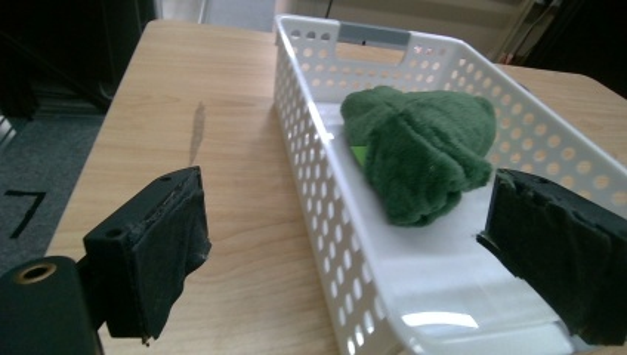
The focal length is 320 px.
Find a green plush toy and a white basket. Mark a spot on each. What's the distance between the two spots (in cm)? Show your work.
Green plush toy: at (419, 133), depth ~ 21.9 cm
White basket: at (425, 296), depth ~ 20.6 cm
Difference across the image ~ 10.7 cm
Depth difference = 21.9 - 20.6 = 1.3 cm
Distance = sqrt(difference across the image**2 + depth difference**2) = sqrt(10.7**2 + 1.3**2) = 10.8 cm
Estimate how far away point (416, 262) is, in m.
0.224
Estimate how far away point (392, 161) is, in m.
0.229
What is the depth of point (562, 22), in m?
1.279
